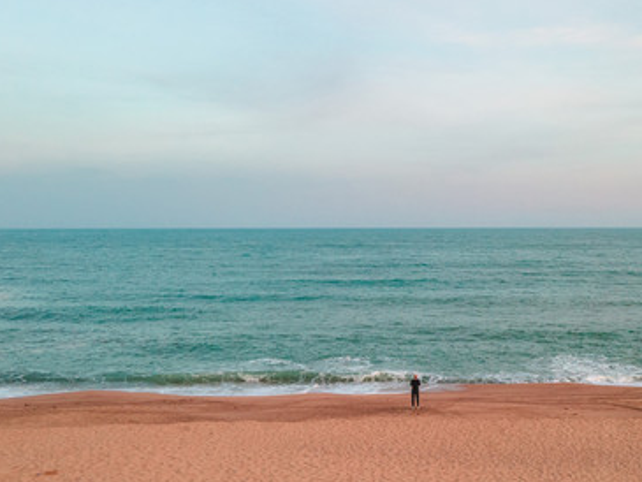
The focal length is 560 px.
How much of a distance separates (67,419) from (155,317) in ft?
61.0

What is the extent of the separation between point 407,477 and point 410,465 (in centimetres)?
76

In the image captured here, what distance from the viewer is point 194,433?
16380mm

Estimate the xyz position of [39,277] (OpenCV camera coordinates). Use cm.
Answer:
(-2764, 365, 6111)

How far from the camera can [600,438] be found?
46.9 feet

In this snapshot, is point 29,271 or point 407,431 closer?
point 407,431

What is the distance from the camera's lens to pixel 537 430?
50.1ft

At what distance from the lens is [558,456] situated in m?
13.3

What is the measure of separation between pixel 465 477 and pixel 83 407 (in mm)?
13486

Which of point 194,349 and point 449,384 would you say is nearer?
point 449,384

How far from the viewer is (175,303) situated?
138 feet

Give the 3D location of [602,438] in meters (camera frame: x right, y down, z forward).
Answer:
(7.61, 5.38, 14.28)

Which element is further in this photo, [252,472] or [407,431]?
[407,431]

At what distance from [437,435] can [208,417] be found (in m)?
7.34

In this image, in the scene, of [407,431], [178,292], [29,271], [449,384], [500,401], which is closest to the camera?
[407,431]

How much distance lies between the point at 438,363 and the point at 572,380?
19.0ft

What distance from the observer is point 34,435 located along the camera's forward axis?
660 inches

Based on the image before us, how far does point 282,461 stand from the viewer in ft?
45.8

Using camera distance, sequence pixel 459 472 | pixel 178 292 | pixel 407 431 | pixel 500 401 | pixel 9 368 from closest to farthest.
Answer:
pixel 459 472
pixel 407 431
pixel 500 401
pixel 9 368
pixel 178 292

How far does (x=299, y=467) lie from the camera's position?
44.5 ft

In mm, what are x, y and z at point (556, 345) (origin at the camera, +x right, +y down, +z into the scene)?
(11827, 5276, 26791)

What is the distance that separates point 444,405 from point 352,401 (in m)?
3.20

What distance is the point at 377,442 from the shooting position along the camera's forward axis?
15.1 meters
